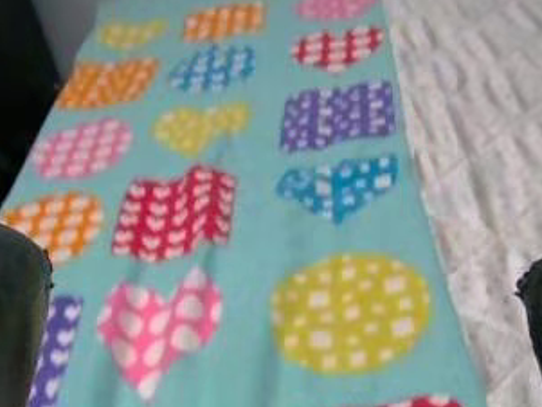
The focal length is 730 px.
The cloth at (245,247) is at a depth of 68.1 centimeters.
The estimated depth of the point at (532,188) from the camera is 69.0 centimeters.
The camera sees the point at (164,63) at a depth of 104.8 centimeters.
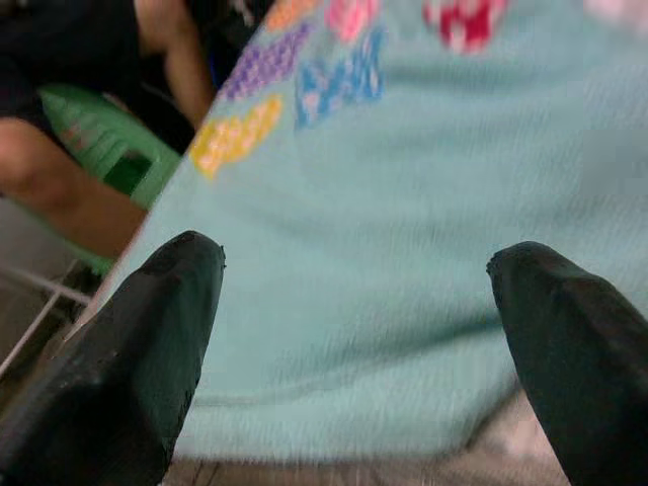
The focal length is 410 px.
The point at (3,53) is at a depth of 82.0 centimeters.
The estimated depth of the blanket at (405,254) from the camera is 19.1 centimeters.
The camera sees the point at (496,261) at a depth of 10.0 centimeters.
